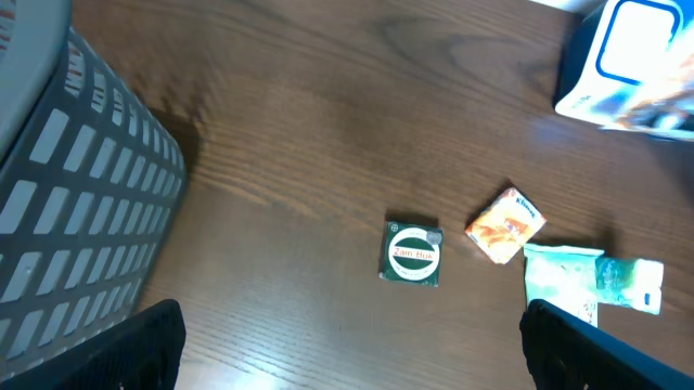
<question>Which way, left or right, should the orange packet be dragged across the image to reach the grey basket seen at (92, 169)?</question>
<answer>Left.</answer>
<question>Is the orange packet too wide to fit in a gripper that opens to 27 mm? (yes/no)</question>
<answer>Yes.</answer>
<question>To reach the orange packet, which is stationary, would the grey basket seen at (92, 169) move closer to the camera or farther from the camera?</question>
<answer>Farther.</answer>
